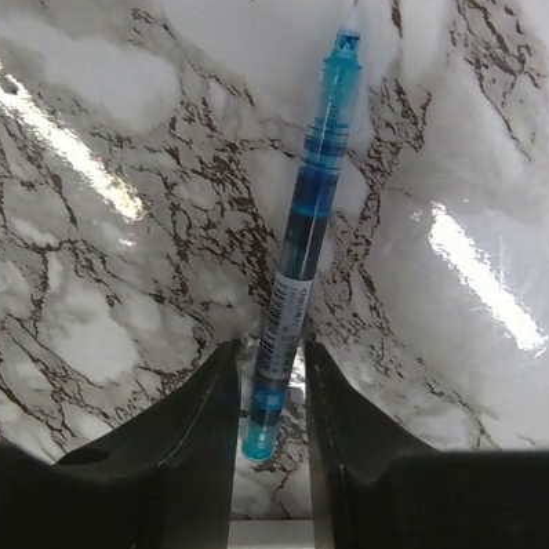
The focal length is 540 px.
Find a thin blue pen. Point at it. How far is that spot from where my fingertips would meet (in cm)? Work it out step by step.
Where the fingertips would meet: pixel (273, 357), depth: about 14.9 cm
Thin blue pen: pixel (313, 193), depth: about 12.4 cm
Ahead = object depth - fingertip depth = 12.4 - 14.9 = -2.5 cm
Right of the fingertips: about 1.0 cm
Down from the fingertips: about -4.1 cm
Straight-line distance = sqrt(ahead^2 + right^2 + down^2) = sqrt((-2.5)^2 + 1.0^2 + (-4.1)^2) = 4.9 cm
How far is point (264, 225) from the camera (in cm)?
13.6
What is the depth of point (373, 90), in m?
0.123
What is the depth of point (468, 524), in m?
0.031
